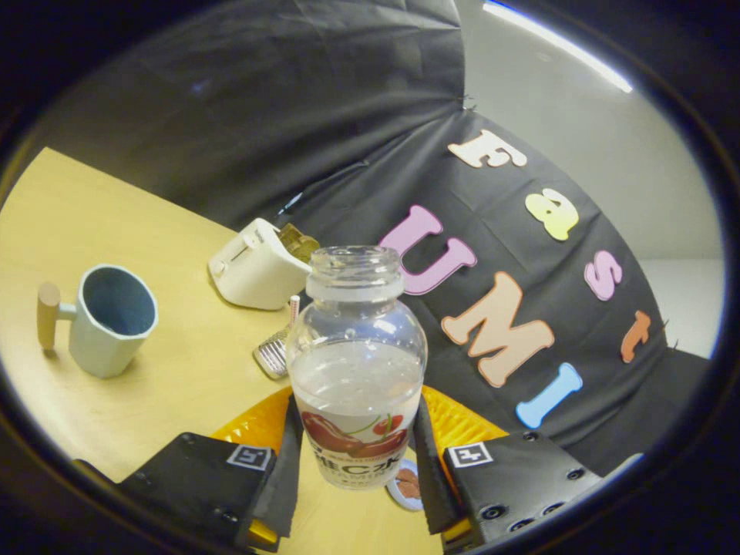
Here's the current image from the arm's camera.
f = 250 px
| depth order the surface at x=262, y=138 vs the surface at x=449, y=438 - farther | the surface at x=262, y=138 |
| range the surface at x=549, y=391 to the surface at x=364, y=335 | 951 mm |
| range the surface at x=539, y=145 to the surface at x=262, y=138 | 1390 mm |
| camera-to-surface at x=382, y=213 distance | 1036 mm |
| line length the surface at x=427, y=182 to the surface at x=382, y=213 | 264 mm |
